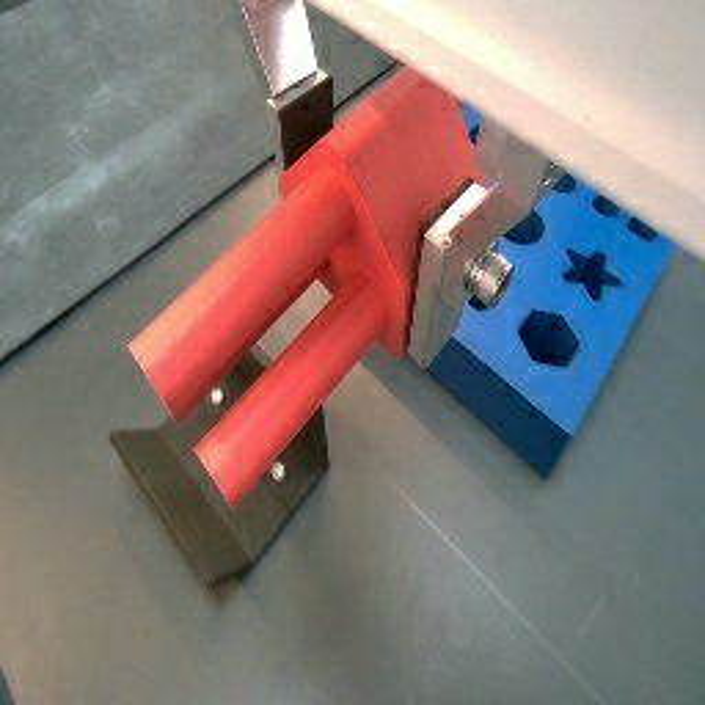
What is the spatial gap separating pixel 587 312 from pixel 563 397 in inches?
2.69

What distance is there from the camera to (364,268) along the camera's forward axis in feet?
0.43

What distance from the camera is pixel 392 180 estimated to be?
0.395 ft

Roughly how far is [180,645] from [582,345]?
0.32 metres

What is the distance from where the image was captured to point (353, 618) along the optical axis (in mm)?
280

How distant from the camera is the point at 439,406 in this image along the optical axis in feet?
1.16

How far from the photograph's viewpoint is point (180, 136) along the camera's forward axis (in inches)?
18.36

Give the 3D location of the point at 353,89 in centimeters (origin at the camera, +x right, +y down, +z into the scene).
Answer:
(1.3, -26.7, 58.0)

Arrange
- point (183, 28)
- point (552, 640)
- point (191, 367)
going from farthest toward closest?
point (183, 28) → point (552, 640) → point (191, 367)

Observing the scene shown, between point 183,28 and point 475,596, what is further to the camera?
point 183,28

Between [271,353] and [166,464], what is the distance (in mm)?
112

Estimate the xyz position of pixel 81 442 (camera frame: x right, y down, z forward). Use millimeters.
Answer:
(-216, 55, 349)

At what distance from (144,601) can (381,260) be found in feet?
0.87

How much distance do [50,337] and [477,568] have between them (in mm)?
404

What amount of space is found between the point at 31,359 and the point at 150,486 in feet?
0.64

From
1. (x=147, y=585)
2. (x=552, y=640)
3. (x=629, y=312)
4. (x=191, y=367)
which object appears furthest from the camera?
(x=629, y=312)

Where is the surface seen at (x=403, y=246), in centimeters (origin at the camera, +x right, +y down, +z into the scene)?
(1.7, -2.2, 12.1)

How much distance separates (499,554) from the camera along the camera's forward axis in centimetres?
29.5

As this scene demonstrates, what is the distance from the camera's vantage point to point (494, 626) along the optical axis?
0.899 feet

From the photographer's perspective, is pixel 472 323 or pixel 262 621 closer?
pixel 262 621

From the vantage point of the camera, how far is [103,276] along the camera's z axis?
16.75 inches

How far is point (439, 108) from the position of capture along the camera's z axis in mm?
128
